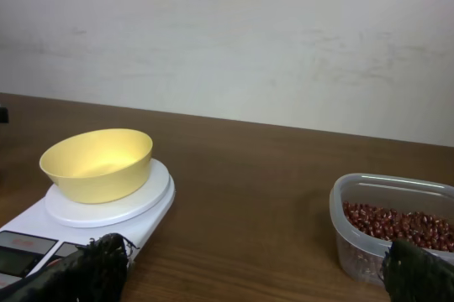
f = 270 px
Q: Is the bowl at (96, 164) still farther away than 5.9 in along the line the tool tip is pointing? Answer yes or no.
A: yes
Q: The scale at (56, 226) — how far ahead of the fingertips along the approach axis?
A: Roughly 16.0 cm ahead of the tips.
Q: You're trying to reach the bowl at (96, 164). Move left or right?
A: Hmm, left.
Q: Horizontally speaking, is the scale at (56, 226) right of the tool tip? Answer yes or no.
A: no
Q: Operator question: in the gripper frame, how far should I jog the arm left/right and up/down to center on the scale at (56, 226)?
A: It's 22.2 cm to the left and 12.7 cm down in the gripper's frame.
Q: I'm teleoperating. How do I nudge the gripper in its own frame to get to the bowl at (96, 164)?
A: The TCP reaches the bowl at (96, 164) after a tool-frame translation of 22.4 cm to the left, 9.9 cm down and 25.6 cm forward.
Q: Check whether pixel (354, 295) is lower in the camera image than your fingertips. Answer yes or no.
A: Yes.
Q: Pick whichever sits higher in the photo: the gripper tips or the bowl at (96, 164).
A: The bowl at (96, 164) is higher in the photo.
